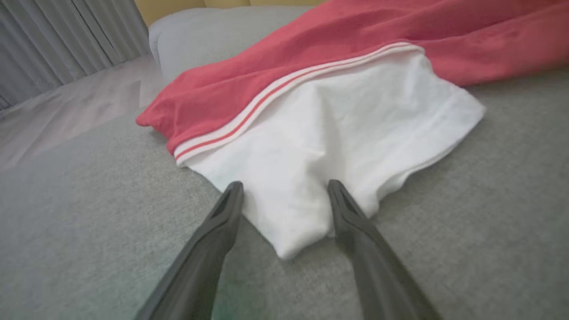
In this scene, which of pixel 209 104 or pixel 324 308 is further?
pixel 209 104

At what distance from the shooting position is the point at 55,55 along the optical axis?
91.40 inches

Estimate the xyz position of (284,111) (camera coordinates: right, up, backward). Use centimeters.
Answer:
(0.0, 3.3, -12.4)

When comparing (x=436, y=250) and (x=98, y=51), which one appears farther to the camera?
(x=98, y=51)

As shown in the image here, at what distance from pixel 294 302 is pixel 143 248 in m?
0.066

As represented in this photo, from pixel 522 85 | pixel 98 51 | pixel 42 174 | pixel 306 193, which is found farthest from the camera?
pixel 98 51

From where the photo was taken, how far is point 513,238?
0.068m

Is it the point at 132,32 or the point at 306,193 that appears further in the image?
the point at 132,32

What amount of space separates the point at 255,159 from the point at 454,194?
8.5cm

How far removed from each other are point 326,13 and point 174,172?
0.181 metres

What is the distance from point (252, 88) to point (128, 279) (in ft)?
0.383

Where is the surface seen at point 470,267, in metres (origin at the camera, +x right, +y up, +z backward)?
(0.058, -0.030, -0.065)

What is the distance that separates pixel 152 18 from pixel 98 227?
8.785 ft

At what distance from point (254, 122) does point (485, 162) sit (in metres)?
0.111

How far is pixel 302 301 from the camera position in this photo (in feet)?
0.217

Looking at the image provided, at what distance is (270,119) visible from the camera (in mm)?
126

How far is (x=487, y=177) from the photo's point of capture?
3.29 inches

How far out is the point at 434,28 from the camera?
13.9 centimetres

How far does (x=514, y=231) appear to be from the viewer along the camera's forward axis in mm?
69

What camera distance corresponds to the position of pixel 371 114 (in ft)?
0.372

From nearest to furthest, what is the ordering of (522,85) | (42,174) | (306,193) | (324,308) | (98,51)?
(324,308) < (306,193) < (522,85) < (42,174) < (98,51)

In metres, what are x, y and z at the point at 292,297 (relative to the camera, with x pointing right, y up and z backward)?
(0.003, -0.040, -0.067)

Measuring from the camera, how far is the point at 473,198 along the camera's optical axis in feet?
0.259
